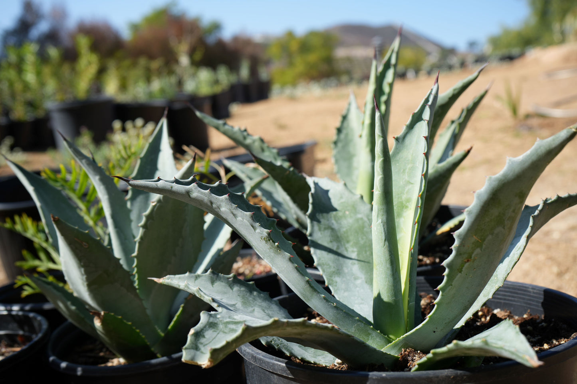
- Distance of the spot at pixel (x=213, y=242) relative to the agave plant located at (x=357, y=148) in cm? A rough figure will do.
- 24 centimetres
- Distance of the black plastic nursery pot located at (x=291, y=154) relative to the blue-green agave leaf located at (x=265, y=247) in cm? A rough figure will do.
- 82 centimetres
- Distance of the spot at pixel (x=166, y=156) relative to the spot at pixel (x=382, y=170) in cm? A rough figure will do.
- 32 centimetres
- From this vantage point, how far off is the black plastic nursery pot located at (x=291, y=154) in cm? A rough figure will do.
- 147 centimetres
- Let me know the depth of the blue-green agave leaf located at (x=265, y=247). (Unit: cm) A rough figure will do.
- 66 centimetres
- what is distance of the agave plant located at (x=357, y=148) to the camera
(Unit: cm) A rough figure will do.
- 96 centimetres
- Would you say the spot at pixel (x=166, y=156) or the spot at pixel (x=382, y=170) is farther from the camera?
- The spot at pixel (x=166, y=156)
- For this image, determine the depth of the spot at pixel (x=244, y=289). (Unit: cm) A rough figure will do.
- 70 centimetres
